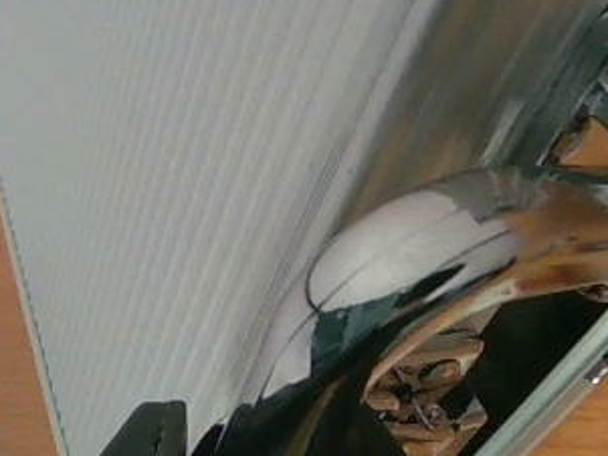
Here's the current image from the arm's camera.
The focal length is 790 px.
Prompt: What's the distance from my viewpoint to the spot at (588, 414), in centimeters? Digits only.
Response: 19.8

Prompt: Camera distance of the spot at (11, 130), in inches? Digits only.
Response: 9.2

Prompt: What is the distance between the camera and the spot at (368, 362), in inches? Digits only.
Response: 3.1

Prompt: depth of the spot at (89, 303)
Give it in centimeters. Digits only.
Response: 18.0

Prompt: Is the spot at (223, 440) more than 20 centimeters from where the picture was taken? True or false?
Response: False.

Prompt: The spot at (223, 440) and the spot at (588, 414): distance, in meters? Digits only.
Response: 0.139

